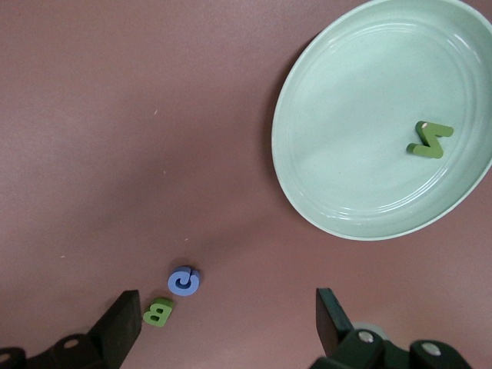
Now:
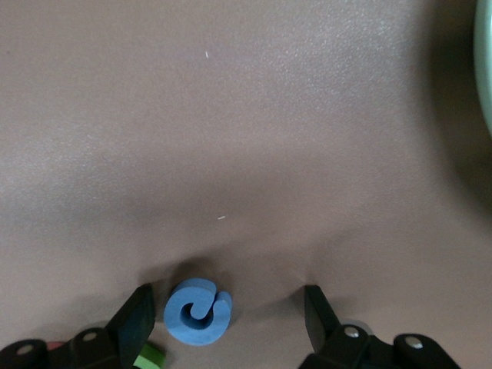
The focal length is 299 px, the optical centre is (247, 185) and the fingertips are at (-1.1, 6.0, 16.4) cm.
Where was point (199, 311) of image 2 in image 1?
[184, 281]
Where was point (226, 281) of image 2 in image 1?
[194, 265]
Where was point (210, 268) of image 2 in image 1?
[186, 261]
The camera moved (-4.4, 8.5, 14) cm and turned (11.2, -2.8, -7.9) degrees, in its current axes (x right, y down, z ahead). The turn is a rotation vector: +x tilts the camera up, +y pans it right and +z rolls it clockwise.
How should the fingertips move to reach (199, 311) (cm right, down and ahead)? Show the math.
Match in image 1: (184, 281)
Lens distortion: small
With the camera's turn undone = (184, 281) rotated by (-11.2, 2.8, 7.9) degrees = (177, 339)
Parallax in y = 339 - 311 = 28 px
Pixels from centre = 339 - 185 = 154 px
Depth = (focal length * move down - pixels from centre * move ahead) / parallax = (299 * 8.5 - 154 * 14) / 28 = (2541.5 - 2156) / 28 = 385.5 / 28 = 13.8 cm
Right of the camera = (x - centre x) * depth / focal length = (199 - 247) * 13.8 / 299 = -2.2 cm
Down from the camera = (y - centre y) * depth / focal length = (311 - 185) * 13.8 / 299 = 5.8 cm
From the fingertips = (right, down, depth) - fingertips = (-2.2, 5.8, 13.8) - (-1.1, 6.0, 16.4) = (-1.1, -0.2, -2.6) cm
Would the fingertips close on that exact spot? maybe
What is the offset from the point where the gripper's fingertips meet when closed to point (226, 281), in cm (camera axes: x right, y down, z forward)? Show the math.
Match in image 1: (194, 265)
Lens distortion: small
With the camera's turn undone = (194, 265) rotated by (-11.2, 2.8, 7.9) degrees = (190, 323)
Parallax in y = 323 - 281 = 42 px
Pixels from centre = 323 - 185 = 138 px
Depth = (focal length * move down - pixels from centre * move ahead) / parallax = (299 * 8.5 - 138 * 14) / 42 = (2541.5 - 1932) / 42 = 609.5 / 42 = 14.5 cm
Right of the camera = (x - centre x) * depth / focal length = (226 - 247) * 14.5 / 299 = -1.0 cm
Down from the camera = (y - centre y) * depth / focal length = (281 - 185) * 14.5 / 299 = 4.7 cm
From the fingertips = (right, down, depth) - fingertips = (-1.0, 4.7, 14.5) - (-1.1, 6.0, 16.4) = (0.1, -1.3, -1.9) cm
Would the fingertips close on that exact spot? maybe
